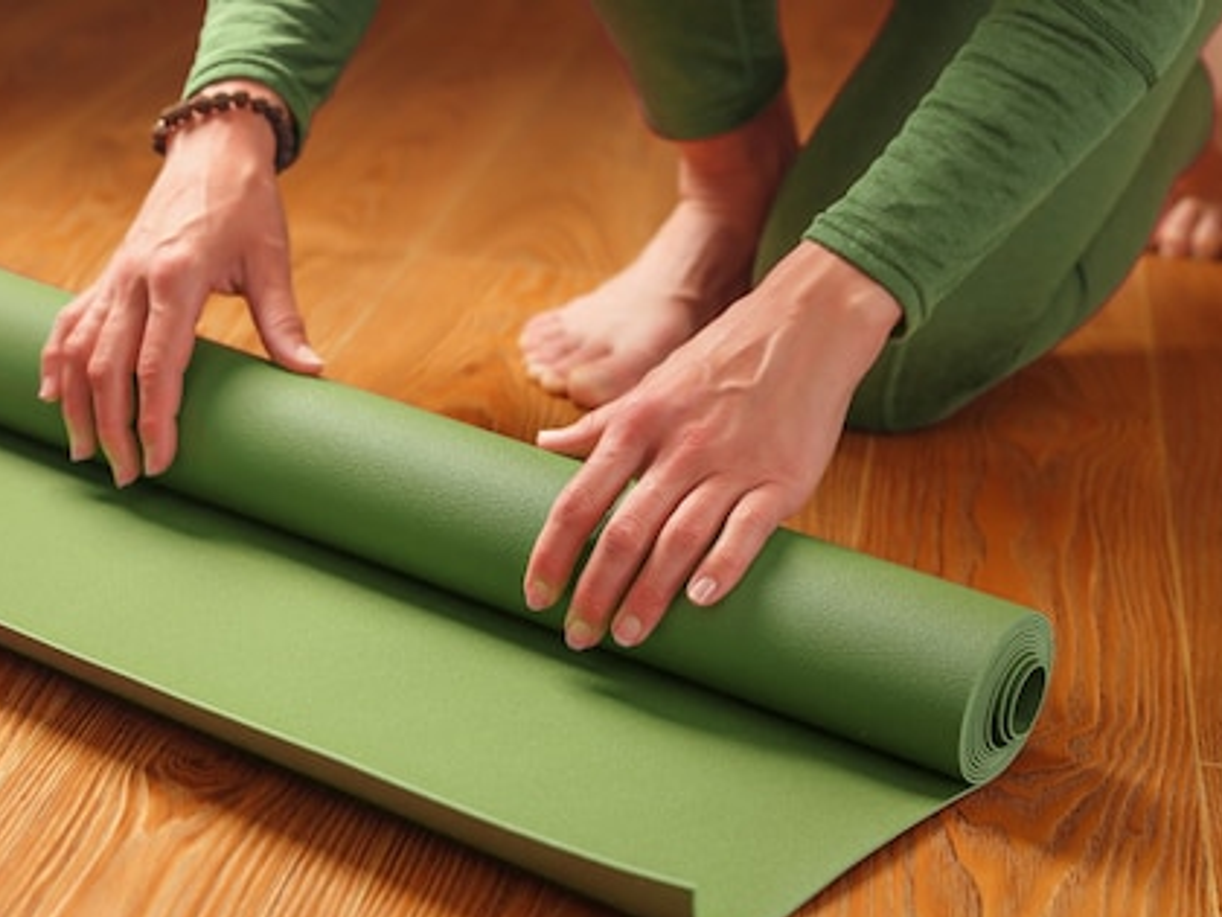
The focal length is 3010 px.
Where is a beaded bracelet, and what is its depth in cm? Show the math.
Position in the image: (225, 106)
Edges: (158, 114), (295, 126)
Size in pixels = √((295 - 158)² + (126 - 114)²) = 138 px
True size ≈ 6.9 cm
Distance from the camera = focal length · true size / size in pixels = 3010 · 6.9 / 138 = 150.5 cm
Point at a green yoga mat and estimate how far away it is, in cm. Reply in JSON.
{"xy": [394, 615], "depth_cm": 136.9}
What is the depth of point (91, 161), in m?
2.06
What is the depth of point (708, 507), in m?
1.30
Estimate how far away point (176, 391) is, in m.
1.43
